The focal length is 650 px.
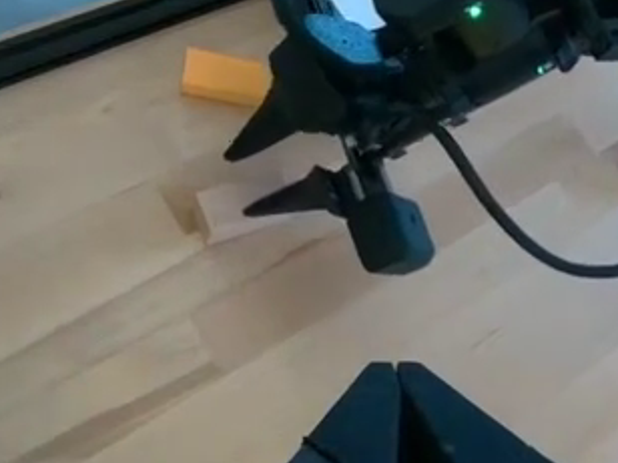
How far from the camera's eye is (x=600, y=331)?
1.657 feet

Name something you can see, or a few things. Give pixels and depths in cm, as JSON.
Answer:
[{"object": "tan block", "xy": [221, 213], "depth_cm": 46.0}]

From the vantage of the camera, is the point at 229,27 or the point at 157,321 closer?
the point at 157,321

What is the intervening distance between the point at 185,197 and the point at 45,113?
0.109 meters

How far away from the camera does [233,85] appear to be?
48.5cm

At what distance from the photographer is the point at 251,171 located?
1.566 ft

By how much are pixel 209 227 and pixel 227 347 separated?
0.085 m

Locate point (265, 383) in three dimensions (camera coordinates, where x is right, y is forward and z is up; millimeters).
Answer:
(-28, 427, -102)

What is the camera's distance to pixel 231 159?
446mm

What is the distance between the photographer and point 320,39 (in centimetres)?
34.8

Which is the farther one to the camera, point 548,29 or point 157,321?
point 157,321

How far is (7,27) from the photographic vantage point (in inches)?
54.01

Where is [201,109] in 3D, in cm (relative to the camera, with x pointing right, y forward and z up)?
(-7.7, 48.4, 8.8)

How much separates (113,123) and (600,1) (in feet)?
1.033

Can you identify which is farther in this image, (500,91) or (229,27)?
(229,27)

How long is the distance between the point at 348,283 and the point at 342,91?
0.167 m

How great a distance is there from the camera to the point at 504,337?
1.580ft

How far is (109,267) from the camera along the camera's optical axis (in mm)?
428
